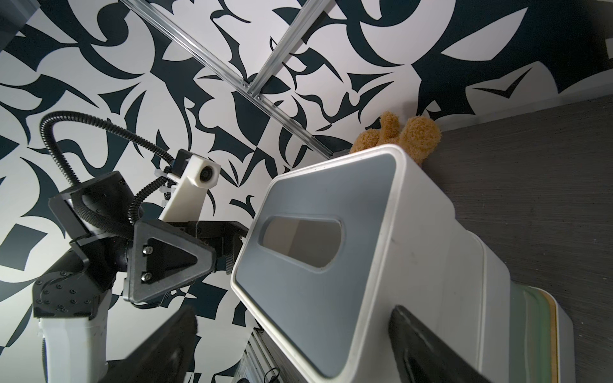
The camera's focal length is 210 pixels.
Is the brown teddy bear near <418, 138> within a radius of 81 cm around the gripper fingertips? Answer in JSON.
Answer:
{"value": true}
